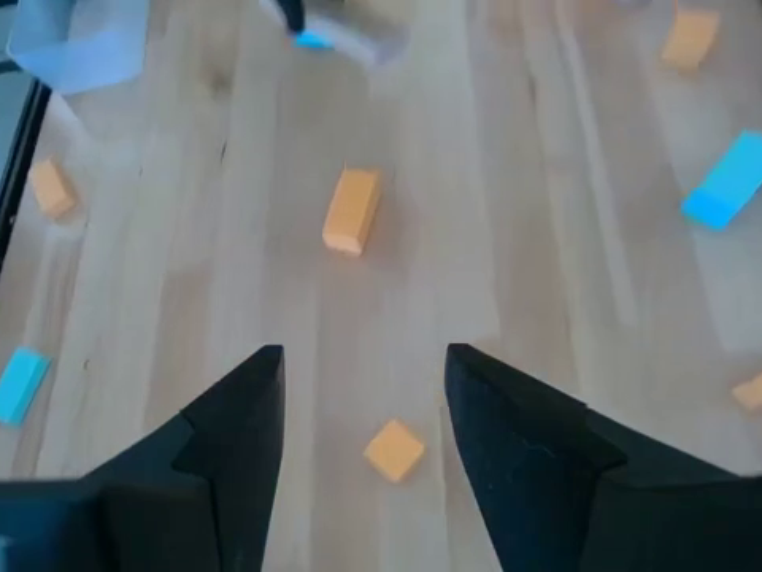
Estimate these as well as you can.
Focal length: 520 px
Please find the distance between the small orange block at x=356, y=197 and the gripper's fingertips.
321mm

